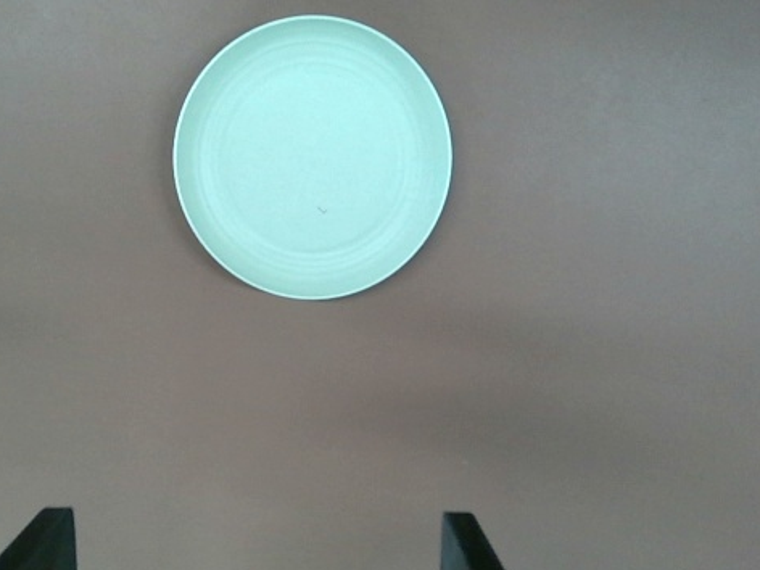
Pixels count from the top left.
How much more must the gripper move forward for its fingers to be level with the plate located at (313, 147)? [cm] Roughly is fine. About 37 cm.
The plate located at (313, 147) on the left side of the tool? Nope.
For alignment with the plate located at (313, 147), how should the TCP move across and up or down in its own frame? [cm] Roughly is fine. Right 2 cm, up 14 cm.
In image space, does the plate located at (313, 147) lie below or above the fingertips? Above.
